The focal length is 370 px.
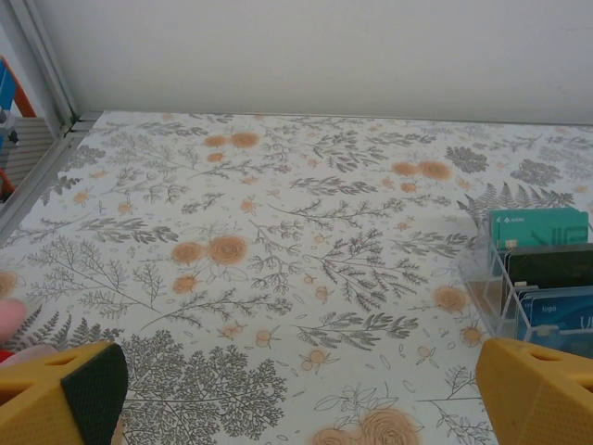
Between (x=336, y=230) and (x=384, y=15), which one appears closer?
(x=336, y=230)

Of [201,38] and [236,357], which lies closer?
[236,357]

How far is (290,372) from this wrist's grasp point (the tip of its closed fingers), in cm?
21.4

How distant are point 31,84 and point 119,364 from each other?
598mm

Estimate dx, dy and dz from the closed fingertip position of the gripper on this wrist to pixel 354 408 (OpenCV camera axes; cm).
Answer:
(4.4, 10.4, 17.9)

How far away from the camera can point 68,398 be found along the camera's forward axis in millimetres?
73

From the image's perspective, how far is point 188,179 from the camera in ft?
1.487

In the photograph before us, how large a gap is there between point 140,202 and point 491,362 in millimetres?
407

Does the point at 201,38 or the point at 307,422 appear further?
the point at 201,38

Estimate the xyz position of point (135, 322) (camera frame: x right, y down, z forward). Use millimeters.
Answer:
(-137, 87, 316)

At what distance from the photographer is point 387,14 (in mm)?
525

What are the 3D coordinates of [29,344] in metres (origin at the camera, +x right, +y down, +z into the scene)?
(-0.218, 0.101, 0.298)

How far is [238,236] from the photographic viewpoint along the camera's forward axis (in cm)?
38.9

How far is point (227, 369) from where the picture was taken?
29.0 centimetres

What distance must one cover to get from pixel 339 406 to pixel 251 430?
0.067 m

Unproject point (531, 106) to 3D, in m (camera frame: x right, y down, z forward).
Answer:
(0.415, -0.202, 0.627)

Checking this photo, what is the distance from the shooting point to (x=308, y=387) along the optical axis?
28.2 centimetres

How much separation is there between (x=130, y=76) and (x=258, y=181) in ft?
1.057

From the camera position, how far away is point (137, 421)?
0.858 ft

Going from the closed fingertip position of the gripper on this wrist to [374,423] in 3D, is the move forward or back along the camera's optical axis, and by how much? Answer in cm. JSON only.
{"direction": "forward", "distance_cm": 17.2}

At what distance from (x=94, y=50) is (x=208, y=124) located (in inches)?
8.78

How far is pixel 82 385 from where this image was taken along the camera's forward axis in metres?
0.077

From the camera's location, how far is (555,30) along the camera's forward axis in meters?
0.541

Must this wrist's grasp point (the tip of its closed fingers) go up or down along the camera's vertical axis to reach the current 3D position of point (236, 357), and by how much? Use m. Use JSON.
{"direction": "down", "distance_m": 0.075}

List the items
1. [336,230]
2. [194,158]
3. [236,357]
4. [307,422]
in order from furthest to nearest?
[194,158] > [336,230] > [236,357] > [307,422]

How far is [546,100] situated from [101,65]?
2.445ft

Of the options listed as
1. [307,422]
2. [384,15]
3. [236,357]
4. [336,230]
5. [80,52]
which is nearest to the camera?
[307,422]
